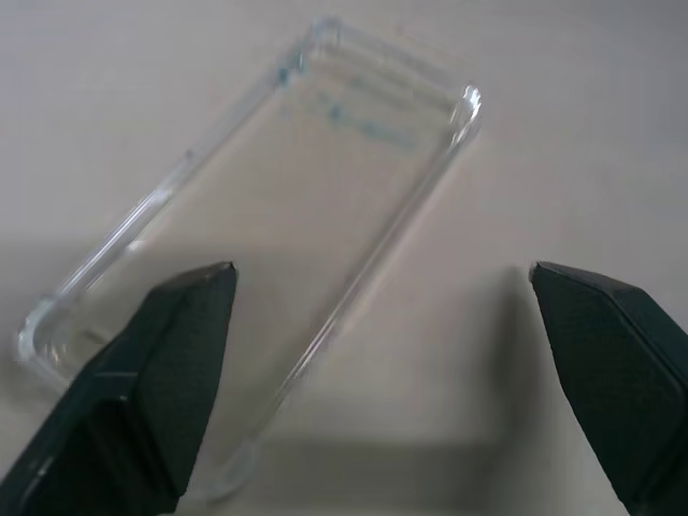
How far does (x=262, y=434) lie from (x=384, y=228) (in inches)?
2.30

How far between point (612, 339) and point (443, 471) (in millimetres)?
44

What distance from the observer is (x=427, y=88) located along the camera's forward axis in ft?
0.429

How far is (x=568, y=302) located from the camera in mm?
83

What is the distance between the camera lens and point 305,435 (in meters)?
0.091

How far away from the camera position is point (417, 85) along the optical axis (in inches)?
5.17

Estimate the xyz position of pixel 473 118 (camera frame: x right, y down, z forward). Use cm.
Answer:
(3.9, -4.2, 12.6)

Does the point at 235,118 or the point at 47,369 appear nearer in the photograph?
the point at 47,369

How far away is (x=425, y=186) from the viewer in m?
0.119

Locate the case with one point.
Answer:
(270,215)

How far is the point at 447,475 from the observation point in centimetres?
8.9

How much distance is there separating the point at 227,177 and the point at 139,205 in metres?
0.024

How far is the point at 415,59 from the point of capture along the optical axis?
134 mm

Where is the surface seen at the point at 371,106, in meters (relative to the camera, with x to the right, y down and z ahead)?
(0.008, -0.046, 0.128)

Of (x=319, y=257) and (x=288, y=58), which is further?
(x=288, y=58)

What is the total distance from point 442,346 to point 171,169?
84 millimetres

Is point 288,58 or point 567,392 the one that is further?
point 288,58

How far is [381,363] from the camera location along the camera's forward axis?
0.325ft
